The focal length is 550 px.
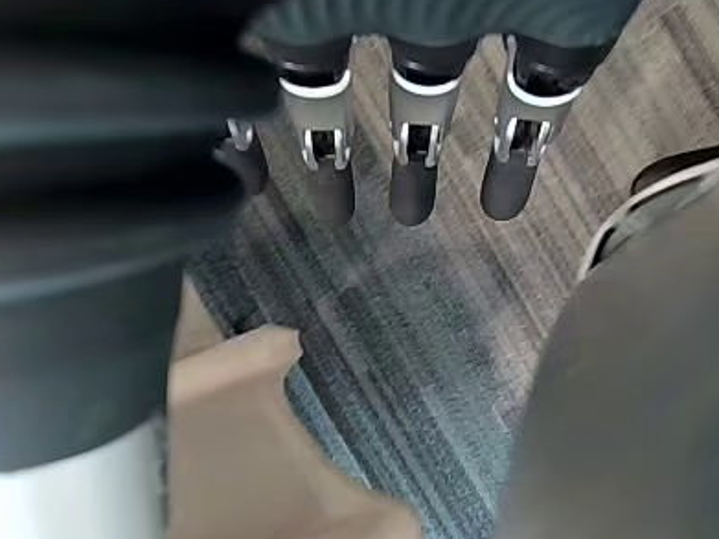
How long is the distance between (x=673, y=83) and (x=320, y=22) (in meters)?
0.551

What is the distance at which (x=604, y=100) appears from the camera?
547mm

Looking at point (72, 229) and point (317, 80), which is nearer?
point (72, 229)

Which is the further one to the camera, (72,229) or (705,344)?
(705,344)

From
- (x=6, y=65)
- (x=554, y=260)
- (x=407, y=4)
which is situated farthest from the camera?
(x=554, y=260)

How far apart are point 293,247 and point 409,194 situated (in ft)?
1.664

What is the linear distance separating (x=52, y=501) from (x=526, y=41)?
0.107 m

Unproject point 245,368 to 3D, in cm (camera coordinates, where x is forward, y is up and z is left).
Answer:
(32.3, -5.9, 6.7)

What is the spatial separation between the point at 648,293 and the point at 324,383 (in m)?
0.562

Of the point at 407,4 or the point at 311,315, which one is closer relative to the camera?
the point at 407,4

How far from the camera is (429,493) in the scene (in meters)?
0.627

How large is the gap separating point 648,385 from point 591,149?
48.9 centimetres

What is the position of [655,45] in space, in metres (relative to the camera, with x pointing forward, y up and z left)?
(0.531, 0.202, -0.270)

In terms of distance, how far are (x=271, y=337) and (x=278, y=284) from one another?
347 millimetres

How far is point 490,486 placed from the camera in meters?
0.601

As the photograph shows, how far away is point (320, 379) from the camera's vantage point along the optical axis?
669 mm

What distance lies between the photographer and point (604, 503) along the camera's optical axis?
100 mm

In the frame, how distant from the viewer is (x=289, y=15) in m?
0.078

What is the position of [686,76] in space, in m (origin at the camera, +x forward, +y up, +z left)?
(0.522, 0.172, -0.296)

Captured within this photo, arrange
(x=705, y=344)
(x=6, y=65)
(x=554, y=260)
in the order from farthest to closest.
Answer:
(x=554, y=260) > (x=705, y=344) > (x=6, y=65)

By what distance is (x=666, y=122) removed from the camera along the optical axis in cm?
52.9

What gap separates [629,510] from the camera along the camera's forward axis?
96 mm

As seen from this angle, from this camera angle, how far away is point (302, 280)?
2.201ft
